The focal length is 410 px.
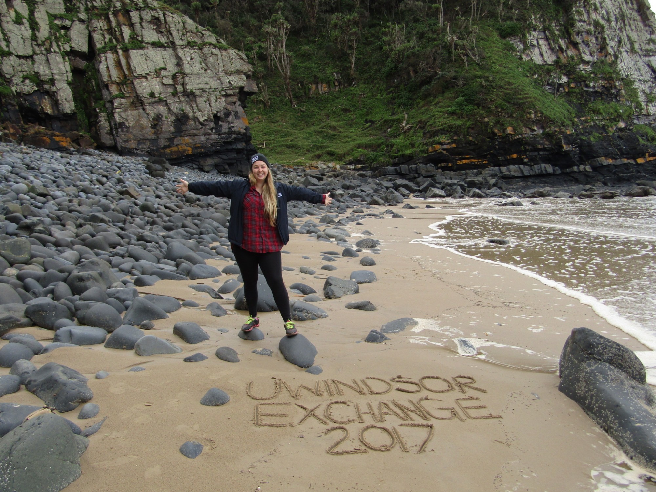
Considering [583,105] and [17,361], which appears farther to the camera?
[583,105]

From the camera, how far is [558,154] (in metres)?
27.5

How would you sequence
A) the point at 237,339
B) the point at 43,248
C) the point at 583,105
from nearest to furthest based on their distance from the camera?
the point at 237,339, the point at 43,248, the point at 583,105

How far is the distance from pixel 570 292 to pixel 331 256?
333cm

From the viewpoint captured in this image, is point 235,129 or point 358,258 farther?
point 235,129

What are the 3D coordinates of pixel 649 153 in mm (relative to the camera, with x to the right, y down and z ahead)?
(22631, -6491, 28719)

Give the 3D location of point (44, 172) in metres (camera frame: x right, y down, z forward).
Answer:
(-5.88, -1.52, 8.47)

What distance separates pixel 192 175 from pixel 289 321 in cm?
1369

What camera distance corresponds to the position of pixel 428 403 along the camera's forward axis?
2465 millimetres

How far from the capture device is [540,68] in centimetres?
3444

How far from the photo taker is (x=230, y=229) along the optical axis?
3318 millimetres

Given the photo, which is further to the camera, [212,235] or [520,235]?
[520,235]

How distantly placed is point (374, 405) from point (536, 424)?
91 centimetres

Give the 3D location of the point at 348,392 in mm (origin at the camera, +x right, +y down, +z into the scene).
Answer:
(128, 914, 2549)

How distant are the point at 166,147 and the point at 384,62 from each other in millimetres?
30684

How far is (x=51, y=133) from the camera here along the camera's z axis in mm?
14344

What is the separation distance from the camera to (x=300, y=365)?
289 cm

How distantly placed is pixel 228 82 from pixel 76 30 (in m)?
5.72

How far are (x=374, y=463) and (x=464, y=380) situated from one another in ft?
3.60

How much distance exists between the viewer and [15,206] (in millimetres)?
5523

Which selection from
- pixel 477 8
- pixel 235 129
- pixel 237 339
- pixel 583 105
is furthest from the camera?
pixel 477 8

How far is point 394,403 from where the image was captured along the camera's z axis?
2.46m

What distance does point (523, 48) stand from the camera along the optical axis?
35781 millimetres
